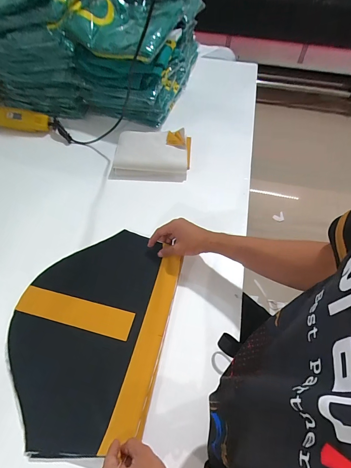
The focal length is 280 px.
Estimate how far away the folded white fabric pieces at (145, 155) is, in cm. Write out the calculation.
Endpoints: (113, 156), (190, 156)
Actual span ≈ 22.5 cm
Apparent span = 190 - 113 = 77 px
Distance = focal length * actual span / apparent span = 280 * 22.5 / 77 = 81.8 cm
